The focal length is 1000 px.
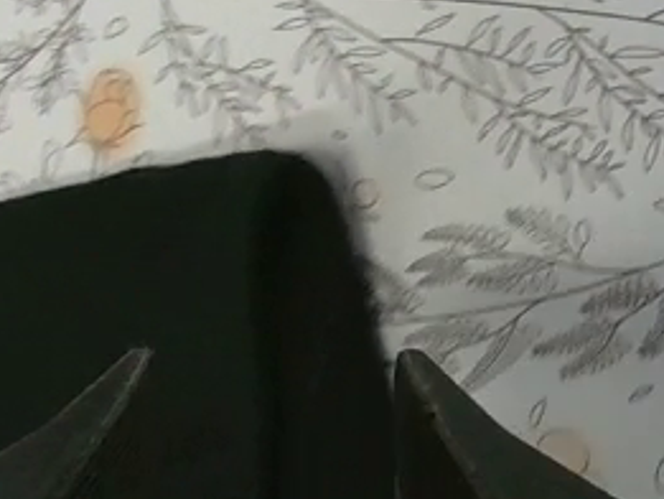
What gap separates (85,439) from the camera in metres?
0.11

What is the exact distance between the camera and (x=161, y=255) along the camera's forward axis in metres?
0.24

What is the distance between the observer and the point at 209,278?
0.23 meters

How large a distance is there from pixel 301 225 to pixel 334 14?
0.05m

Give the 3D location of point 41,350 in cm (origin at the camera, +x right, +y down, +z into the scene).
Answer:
(-7.8, 2.7, 26.4)

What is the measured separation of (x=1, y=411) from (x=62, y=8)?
0.365ft

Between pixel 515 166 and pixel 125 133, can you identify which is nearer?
pixel 515 166

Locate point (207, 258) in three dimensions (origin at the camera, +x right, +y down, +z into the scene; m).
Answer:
(-0.029, 0.002, 0.231)

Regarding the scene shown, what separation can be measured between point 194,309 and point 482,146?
78 millimetres

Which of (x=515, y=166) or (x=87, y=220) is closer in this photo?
(x=515, y=166)

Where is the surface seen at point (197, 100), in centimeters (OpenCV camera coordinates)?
(-3.2, -3.5, 23.6)

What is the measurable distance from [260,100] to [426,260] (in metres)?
0.05

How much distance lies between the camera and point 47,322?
0.26 meters

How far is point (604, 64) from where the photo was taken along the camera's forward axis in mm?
190

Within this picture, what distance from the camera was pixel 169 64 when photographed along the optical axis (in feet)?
0.78

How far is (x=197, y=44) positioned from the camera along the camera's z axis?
0.767ft

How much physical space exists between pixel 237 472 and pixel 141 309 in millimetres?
46

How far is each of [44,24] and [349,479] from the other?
0.14 m

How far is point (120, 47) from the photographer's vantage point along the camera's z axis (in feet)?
0.80

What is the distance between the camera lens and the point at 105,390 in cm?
12.4
